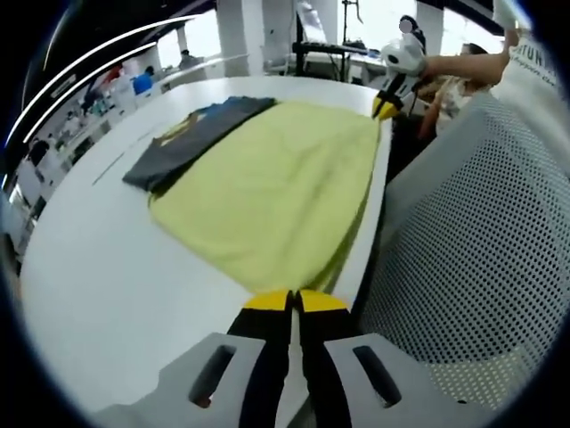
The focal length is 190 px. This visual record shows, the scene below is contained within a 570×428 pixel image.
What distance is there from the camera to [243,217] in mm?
187

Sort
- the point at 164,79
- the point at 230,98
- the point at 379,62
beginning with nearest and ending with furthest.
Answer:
the point at 230,98
the point at 379,62
the point at 164,79

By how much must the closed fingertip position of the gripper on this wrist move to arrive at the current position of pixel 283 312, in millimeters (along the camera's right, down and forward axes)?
(-2, 2, -37)

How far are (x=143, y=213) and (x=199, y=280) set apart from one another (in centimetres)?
13.8

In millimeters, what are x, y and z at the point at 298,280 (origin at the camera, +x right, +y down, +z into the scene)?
(4, 52, 134)

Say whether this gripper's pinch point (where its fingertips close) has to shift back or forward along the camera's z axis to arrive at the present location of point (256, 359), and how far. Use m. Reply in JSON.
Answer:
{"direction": "back", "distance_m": 0.077}

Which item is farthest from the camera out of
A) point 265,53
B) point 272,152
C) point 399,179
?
point 265,53

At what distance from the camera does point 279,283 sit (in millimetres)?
135

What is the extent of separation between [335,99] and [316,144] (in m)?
0.244

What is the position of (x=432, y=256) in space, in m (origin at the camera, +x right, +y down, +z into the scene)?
(0.105, 0.034, 0.111)

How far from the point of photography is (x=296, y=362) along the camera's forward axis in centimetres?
10.6

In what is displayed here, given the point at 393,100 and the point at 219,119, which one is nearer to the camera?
the point at 393,100

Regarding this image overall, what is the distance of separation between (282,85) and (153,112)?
507 millimetres

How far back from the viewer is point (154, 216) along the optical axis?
0.636 feet

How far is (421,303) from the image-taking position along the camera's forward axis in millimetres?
99

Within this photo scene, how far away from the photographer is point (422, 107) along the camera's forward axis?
3.546ft

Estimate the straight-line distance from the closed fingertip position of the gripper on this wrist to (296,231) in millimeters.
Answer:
51

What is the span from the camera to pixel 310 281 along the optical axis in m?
0.134

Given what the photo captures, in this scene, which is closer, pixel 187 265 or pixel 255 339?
pixel 255 339

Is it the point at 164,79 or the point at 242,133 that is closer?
the point at 242,133

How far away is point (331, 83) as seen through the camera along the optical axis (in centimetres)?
52.5

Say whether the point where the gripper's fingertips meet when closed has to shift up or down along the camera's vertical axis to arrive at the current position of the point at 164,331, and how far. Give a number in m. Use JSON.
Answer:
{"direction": "down", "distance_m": 0.061}

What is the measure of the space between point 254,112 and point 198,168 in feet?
0.575

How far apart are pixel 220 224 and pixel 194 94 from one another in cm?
66.8

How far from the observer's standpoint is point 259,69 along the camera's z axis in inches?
125.71

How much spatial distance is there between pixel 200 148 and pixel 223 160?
6.3cm

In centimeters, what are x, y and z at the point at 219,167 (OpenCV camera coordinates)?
(-9.9, -5.9, 23.8)
